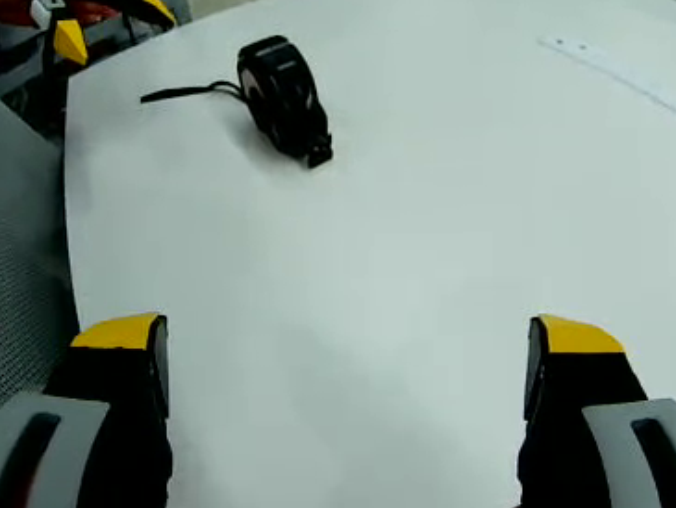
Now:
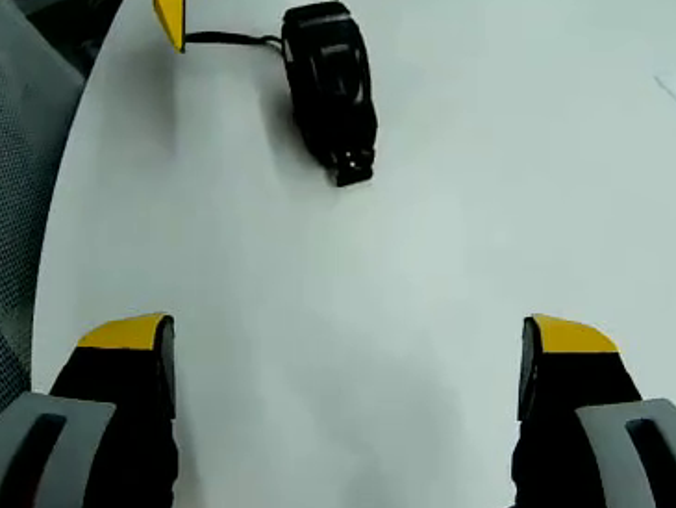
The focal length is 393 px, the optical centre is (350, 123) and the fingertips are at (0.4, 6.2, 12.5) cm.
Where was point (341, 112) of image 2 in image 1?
[298, 117]
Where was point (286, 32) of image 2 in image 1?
[243, 65]
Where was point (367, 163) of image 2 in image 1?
[327, 146]
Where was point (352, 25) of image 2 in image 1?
[293, 48]
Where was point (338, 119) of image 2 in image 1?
[299, 117]
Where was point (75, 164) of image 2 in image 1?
[79, 215]
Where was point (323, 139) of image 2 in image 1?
[290, 137]
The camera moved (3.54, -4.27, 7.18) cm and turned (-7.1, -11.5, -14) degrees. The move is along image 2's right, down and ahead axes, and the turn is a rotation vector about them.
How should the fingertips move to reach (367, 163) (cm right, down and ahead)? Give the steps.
Same point in image 1: (327, 146)
Lens distortion: small
Corrected for the turn = (327, 146) rotated by (7.1, 11.5, 14) degrees = (407, 101)
Shift in y = 101 - 163 = -62 px
Pixels from centre = 101 - 123 = -22 px
Depth = (focal length × move down - pixels from centre × move ahead) / shift = (393 × (-4.27) - (-22) × 7.18) / (-62) = (-1678.11 - (-157.96)) / (-62) = -1520.15 / (-62) = 24.5 cm
Right of the camera = (x - centre x) × depth / focal length = (367 - 350) × 24.5 / 393 = 1.1 cm
Down from the camera = (y - centre y) × depth / focal length = (163 - 123) × 24.5 / 393 = 2.5 cm
From the fingertips = (right, down, depth) - fingertips = (1.1, 2.5, 24.5) - (0.4, 6.2, 12.5) = (0.7, -3.7, 12.0) cm
Would the fingertips close on that exact spot? no
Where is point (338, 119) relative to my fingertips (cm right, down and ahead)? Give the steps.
Same point in image 1: (299, 117)
Lens distortion: small
Corrected for the turn = (299, 117) rotated by (7.1, 11.5, 14) degrees = (386, 66)
Shift in y = 66 - 119 = -53 px
Pixels from centre = 66 - 123 = -57 px
Depth = (focal length × move down - pixels from centre × move ahead) / shift = (393 × (-4.27) - (-57) × 7.18) / (-53) = (-1678.11 - (-409.26)) / (-53) = -1268.85 / (-53) = 23.9 cm
Right of the camera = (x - centre x) × depth / focal length = (338 - 350) × 23.9 / 393 = -0.7 cm
Down from the camera = (y - centre y) × depth / focal length = (119 - 123) × 23.9 / 393 = -0.2 cm
From the fingertips = (right, down, depth) - fingertips = (-0.7, -0.2, 23.9) - (0.4, 6.2, 12.5) = (-1.1, -6.4, 11.4) cm
Would the fingertips close on that exact spot? no
